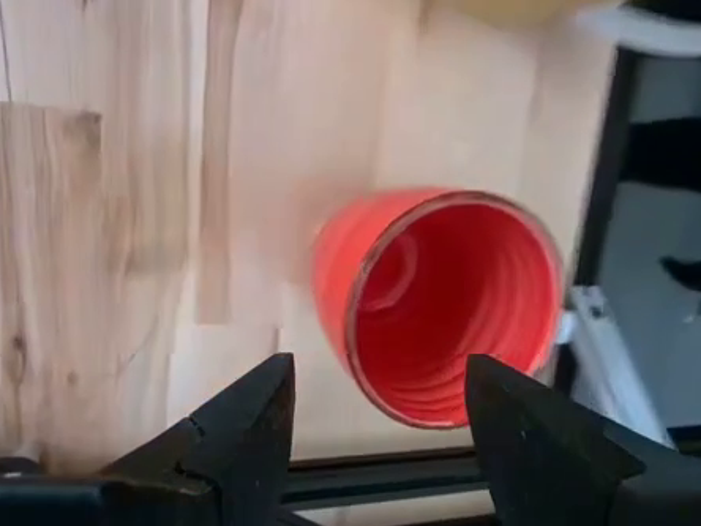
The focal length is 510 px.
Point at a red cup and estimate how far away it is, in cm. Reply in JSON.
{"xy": [423, 259], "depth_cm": 27.0}
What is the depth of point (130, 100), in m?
0.226
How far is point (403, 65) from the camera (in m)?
0.258
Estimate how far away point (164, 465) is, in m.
0.061
